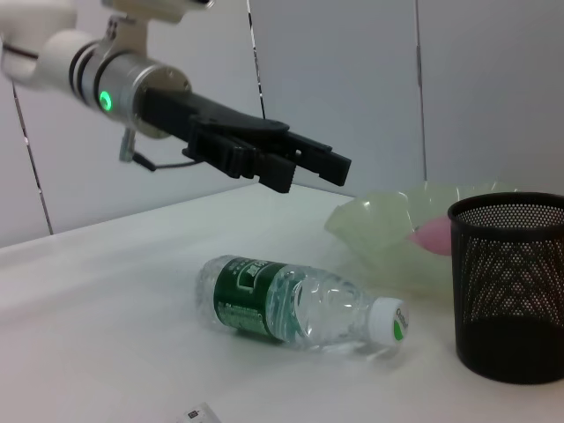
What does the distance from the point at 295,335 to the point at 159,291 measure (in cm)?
21.9

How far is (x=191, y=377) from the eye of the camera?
392mm

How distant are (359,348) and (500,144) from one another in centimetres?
30.6

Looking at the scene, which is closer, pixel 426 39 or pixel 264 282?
pixel 264 282

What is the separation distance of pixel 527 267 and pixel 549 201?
2.91 inches

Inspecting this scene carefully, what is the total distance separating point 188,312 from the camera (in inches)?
19.75

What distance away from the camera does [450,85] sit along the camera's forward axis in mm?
615

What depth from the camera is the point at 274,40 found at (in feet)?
2.94

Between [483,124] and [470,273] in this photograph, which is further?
[483,124]

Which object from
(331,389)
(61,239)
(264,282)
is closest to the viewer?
(331,389)

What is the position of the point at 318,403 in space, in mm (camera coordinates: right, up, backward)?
(20, -122, -343)

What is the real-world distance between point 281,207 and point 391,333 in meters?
0.48

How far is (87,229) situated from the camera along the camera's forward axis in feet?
2.73

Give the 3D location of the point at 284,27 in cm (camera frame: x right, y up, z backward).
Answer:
(-0.6, 29.7, -86.1)

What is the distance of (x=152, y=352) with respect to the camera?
1.431ft

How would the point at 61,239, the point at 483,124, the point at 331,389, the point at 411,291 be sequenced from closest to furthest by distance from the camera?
1. the point at 331,389
2. the point at 411,291
3. the point at 483,124
4. the point at 61,239

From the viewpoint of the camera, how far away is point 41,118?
0.81m

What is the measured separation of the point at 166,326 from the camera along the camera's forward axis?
1.570 ft

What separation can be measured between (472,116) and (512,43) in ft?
0.29

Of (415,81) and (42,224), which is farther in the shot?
(42,224)

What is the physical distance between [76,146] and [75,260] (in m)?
0.23

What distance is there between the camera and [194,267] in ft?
2.02

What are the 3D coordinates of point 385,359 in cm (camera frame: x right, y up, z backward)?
(7.0, -10.5, -38.3)
